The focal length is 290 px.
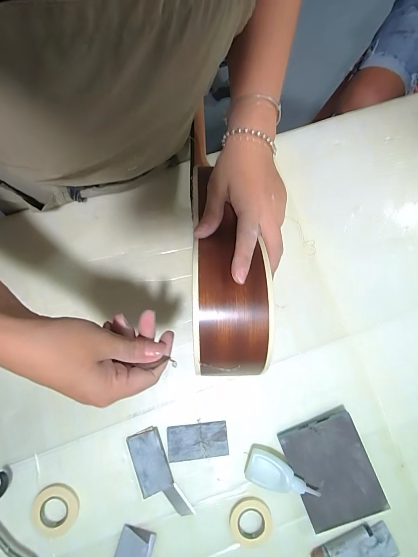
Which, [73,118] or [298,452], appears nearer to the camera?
[73,118]

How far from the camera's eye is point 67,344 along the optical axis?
0.20 metres

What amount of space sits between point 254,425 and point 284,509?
0.347 feet

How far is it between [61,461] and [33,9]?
44.7 cm

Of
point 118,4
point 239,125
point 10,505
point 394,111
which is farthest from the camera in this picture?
point 394,111

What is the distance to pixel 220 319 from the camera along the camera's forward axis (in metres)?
0.23

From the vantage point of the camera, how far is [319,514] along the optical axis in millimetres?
358

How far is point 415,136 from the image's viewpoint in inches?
18.41

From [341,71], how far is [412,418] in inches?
75.77

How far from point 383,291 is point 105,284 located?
1.330ft

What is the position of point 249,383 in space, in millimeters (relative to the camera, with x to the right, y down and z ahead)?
(56, 145, 396)

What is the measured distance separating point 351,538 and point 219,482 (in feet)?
0.58

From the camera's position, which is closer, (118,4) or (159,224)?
(118,4)

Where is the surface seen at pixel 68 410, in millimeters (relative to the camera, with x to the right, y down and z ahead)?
(-190, 179, 388)

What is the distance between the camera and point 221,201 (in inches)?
10.89

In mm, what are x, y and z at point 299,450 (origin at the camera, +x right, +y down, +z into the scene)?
(116, 221, 367)

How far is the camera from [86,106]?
6.91 inches

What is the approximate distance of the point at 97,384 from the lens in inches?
7.91

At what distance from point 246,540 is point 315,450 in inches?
5.58

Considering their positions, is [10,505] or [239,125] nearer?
[239,125]

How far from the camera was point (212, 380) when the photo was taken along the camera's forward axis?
396 mm

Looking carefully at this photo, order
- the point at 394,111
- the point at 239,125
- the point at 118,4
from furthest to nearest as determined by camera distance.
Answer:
the point at 394,111 → the point at 239,125 → the point at 118,4

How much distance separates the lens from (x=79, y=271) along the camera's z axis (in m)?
0.41
